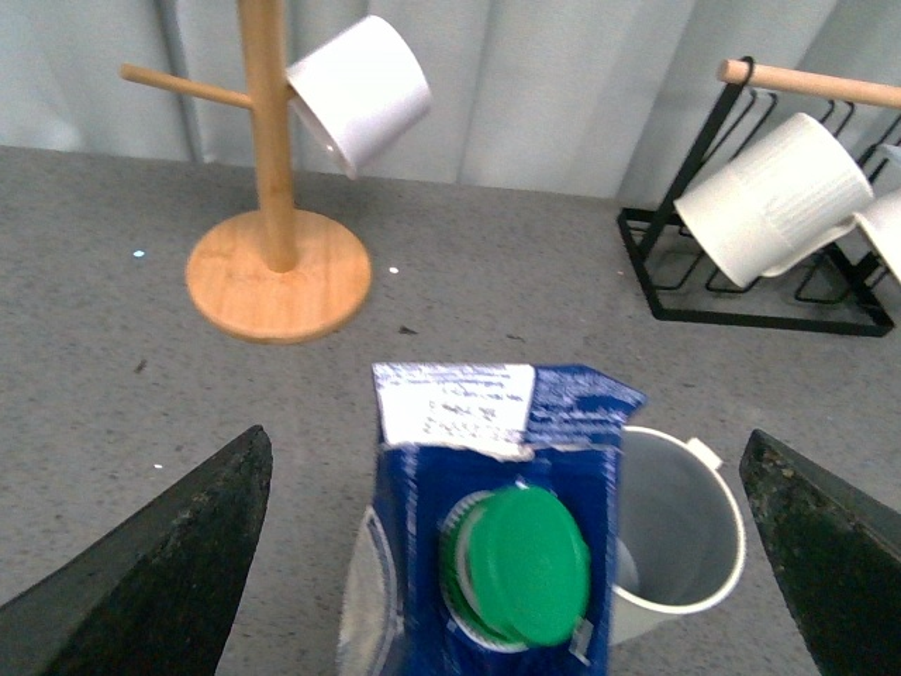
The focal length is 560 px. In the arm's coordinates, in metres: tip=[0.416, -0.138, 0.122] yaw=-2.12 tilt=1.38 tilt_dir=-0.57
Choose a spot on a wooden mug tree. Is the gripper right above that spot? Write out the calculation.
Wooden mug tree: pixel (279, 273)
Spot straight below the gripper: (489, 499)
Gap right in the image ≈ -0.110 m
Gap up in the image ≈ 0.272 m
Image right, in the arm's axes = (cos(yaw), sin(yaw)) = (cos(-2.12), sin(-2.12)) = (-0.522, -0.853)
Image up, in the arm's axes = (-sin(yaw), cos(yaw)) = (0.853, -0.522)
Move = gap right × image right + gap up × image up = -0.110 × (-0.522, -0.853) + 0.272 × (0.853, -0.522) = (0.289, -0.048) m
Goal = tip + move = (0.416, -0.138) + (0.289, -0.048) = (0.705, -0.186) m
Distance to move = √(0.289² + (-0.048)²) = 0.293 m
Lined up (within 0.02 m)? 0.293 ≥ 0.02, so no
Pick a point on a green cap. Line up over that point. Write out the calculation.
Green cap: pixel (527, 583)
Spot straight below the gripper: (489, 499)
Gap right in the image ≈ 0.008 m
Gap up in the image ≈ -0.014 m
Image right, in the arm's axes = (cos(yaw), sin(yaw)) = (cos(-2.12), sin(-2.12)) = (-0.522, -0.853)
Image up, in the arm's axes = (-sin(yaw), cos(yaw)) = (0.853, -0.522)
Move = gap right × image right + gap up × image up = 0.008 × (-0.522, -0.853) + (-0.014) × (0.853, -0.522) = (-0.016, 0.000) m
Goal = tip + move = (0.416, -0.138) + (-0.016, 0.000) = (0.400, -0.138) m
Distance to move = √((-0.016)² + 0.000²) = 0.016 m
Lined up before the move (within 0.02 m)? 0.016 < 0.02, so yes
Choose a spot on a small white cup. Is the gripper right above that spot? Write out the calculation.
Small white cup: pixel (361, 88)
Spot straight below the gripper: (489, 499)
Gap right in the image ≈ -0.058 m
Gap up in the image ≈ 0.262 m
Image right, in the arm's axes = (cos(yaw), sin(yaw)) = (cos(-2.12), sin(-2.12)) = (-0.522, -0.853)
Image up, in the arm's axes = (-sin(yaw), cos(yaw)) = (0.853, -0.522)
Move = gap right × image right + gap up × image up = -0.058 × (-0.522, -0.853) + 0.262 × (0.853, -0.522) = (0.254, -0.087) m
Goal = tip + move = (0.416, -0.138) + (0.254, -0.087) = (0.670, -0.225) m
Distance to move = √(0.254² + (-0.087)²) = 0.268 m
Lined up (within 0.02 m)? 0.268 ≥ 0.02, so no
